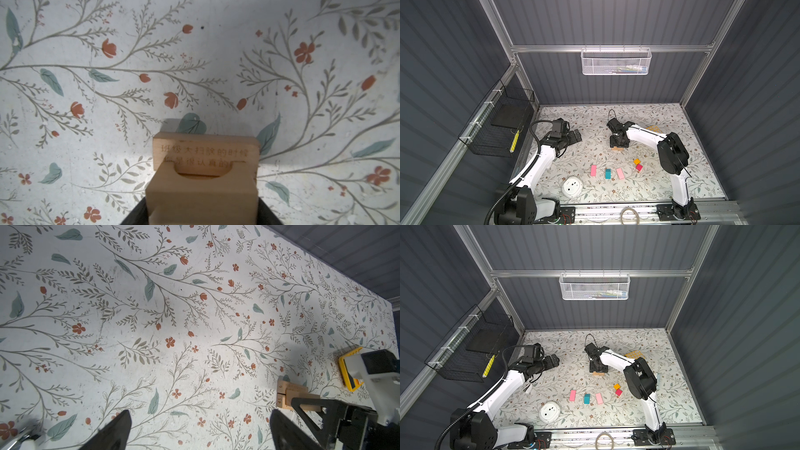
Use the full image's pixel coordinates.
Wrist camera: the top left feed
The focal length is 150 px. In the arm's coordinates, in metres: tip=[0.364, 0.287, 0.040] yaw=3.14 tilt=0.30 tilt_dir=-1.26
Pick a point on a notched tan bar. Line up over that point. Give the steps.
Notched tan bar: at (202, 196)
Going straight down, the gripper lands at: (201, 204)
Offset right in the picture ~ 0.003 m
Offset up in the picture ~ 0.017 m
Picture right, in the arm's axes = (cos(yaw), sin(yaw)) = (cos(3.14), sin(3.14)) = (-1.000, 0.002)
Picture up, in the arm's axes = (-sin(yaw), cos(yaw)) = (-0.002, -1.000)
Move = offset right * picture right + offset up * picture up = 0.003 * (-1.000, 0.002) + 0.017 * (-0.002, -1.000) = (-0.003, -0.017) m
Goal = tip + move = (0.364, 0.287) + (-0.003, -0.017) = (0.361, 0.270) m
Length of the move = sqrt((-0.003)**2 + (-0.017)**2) = 0.017 m
Lined up before moving (within 0.02 m)? 0.017 < 0.02, so yes
